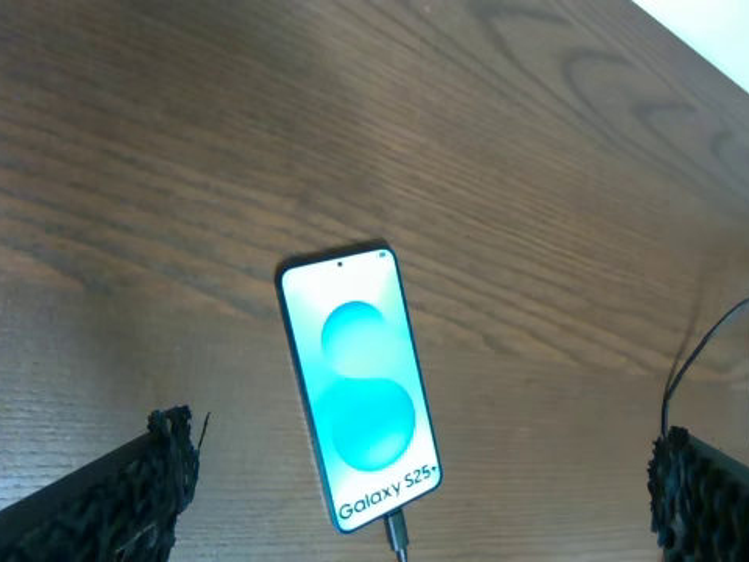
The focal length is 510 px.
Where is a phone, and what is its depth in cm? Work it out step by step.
Position in the image: (342, 295)
Edge pixels: (331, 250), (389, 511)
Size in pixels = √((389 − 331)² + (511 − 250)²) = 267 px
Actual size ≈ 15.8 cm
Distance = focal length × actual size ÷ size in pixels = 510 × 15.8 ÷ 267 = 30.2 cm
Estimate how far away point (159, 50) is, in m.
0.254
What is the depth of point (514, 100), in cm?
38.7
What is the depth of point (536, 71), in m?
0.403
